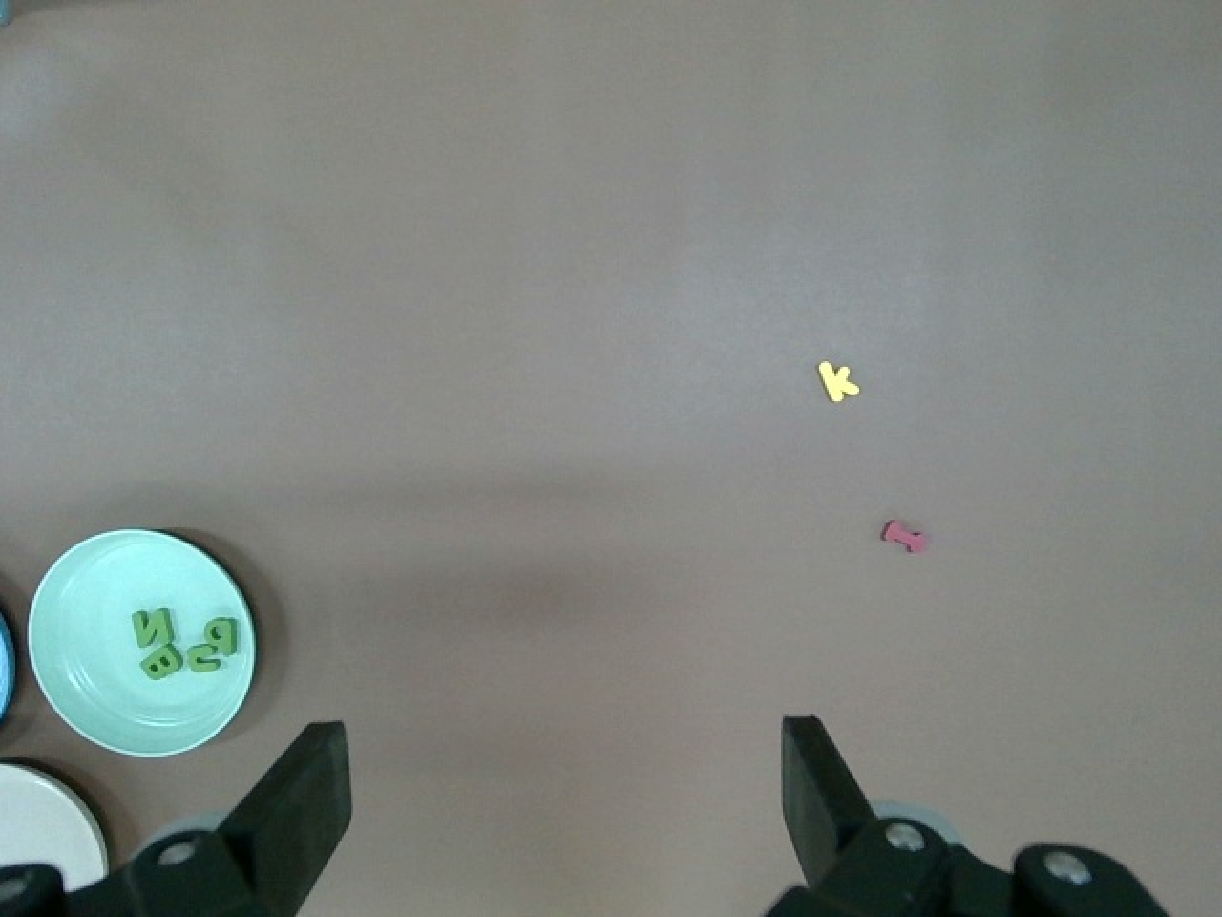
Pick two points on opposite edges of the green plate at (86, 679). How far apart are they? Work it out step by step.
Physical size ≈ 19.7 cm
Edge pixels: (142, 530), (142, 755)
Size in pixels = 755 - 530 = 225 px
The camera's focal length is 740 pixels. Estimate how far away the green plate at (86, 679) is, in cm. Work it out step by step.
Depth = focal length × physical size / size in pixels = 740 × 19.7 / 225 = 64.8 cm
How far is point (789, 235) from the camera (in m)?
0.58
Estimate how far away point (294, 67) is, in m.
0.59
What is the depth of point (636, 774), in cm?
63.4
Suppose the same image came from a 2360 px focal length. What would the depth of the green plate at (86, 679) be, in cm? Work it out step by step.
Depth = focal length × physical size / size in pixels = 2360 × 19.7 / 225 = 206.6 cm
